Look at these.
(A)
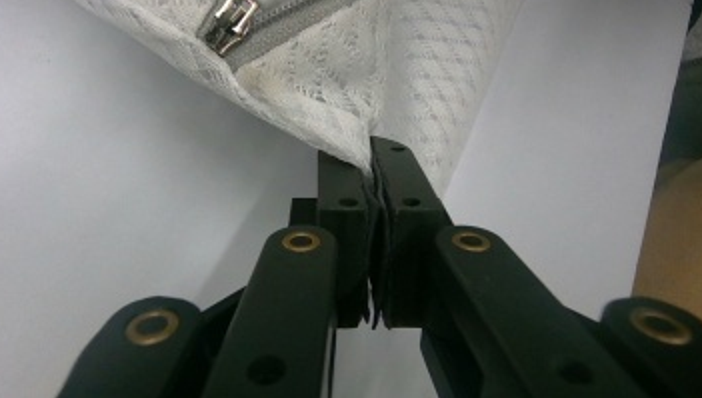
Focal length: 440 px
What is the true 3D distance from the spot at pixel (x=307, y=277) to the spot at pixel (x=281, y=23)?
7.4 centimetres.
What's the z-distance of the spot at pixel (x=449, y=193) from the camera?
12.4 centimetres.
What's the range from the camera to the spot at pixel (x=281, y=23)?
11.2 centimetres.
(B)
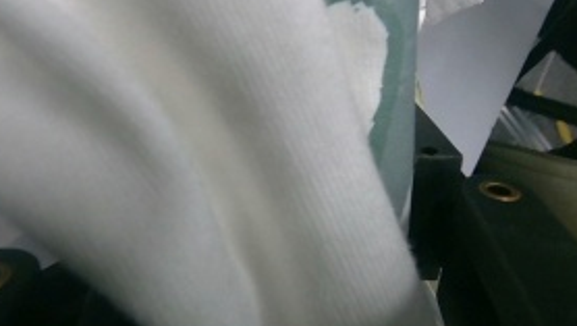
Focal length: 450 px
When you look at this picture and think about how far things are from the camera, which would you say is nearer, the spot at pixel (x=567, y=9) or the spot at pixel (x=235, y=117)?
The spot at pixel (x=235, y=117).
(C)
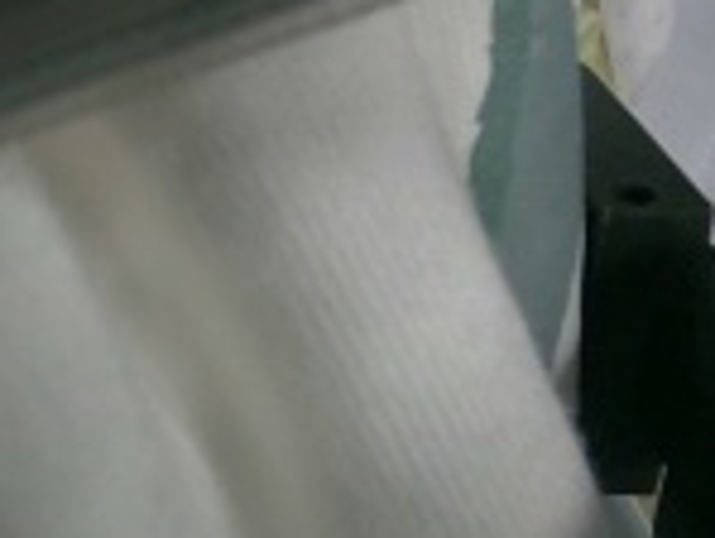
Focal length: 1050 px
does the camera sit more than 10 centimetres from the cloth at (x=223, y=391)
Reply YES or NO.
NO.
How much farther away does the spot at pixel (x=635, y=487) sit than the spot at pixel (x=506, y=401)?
2.5 centimetres.
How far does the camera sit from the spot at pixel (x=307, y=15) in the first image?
11.8 centimetres.
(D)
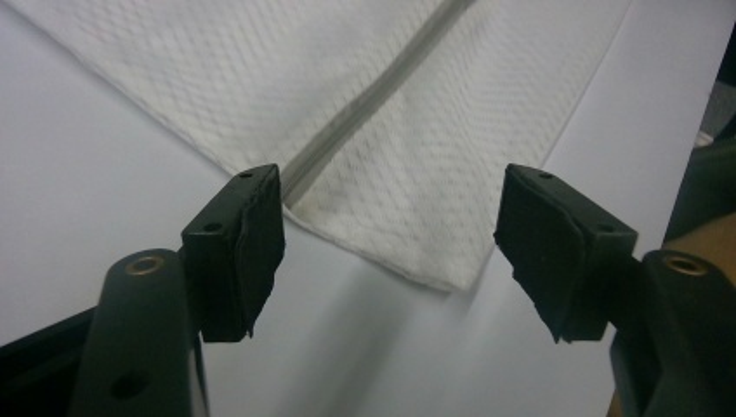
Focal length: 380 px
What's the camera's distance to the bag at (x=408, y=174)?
16.9 centimetres.
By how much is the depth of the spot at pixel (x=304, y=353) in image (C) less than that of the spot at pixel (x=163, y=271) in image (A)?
3.3 centimetres.
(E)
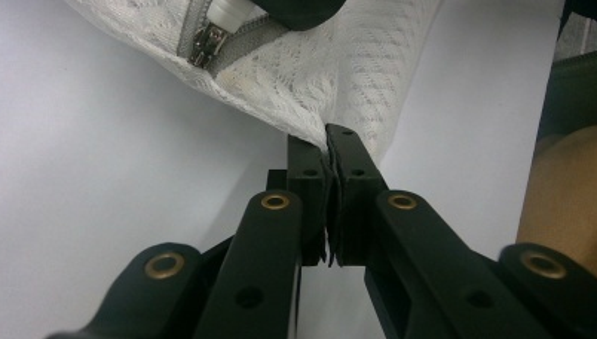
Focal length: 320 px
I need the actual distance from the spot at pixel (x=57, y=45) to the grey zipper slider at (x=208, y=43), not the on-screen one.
6.4 centimetres.
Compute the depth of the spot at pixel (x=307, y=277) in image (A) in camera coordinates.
6.6 centimetres.
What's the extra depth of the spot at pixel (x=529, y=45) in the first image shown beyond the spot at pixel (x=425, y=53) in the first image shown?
2.1 centimetres.
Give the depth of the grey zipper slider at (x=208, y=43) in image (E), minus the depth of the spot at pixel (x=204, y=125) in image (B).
2.0 centimetres.
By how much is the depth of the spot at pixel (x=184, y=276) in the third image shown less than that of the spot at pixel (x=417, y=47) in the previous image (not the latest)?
13.4 centimetres.
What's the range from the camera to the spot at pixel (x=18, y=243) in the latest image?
9.0 centimetres.
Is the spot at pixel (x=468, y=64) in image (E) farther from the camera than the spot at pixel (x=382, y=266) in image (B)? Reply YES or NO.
YES.
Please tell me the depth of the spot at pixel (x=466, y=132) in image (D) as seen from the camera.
18.2 centimetres.
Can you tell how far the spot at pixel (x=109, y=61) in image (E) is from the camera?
11.1 centimetres.
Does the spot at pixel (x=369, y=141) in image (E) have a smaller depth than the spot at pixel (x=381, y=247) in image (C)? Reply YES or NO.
NO.
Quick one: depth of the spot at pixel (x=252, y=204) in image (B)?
6.6 centimetres.
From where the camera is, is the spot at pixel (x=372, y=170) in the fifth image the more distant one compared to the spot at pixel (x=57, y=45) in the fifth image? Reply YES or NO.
NO.
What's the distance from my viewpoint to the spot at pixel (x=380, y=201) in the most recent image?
7.4 centimetres.
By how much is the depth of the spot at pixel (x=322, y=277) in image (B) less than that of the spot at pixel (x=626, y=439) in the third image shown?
2.8 centimetres.
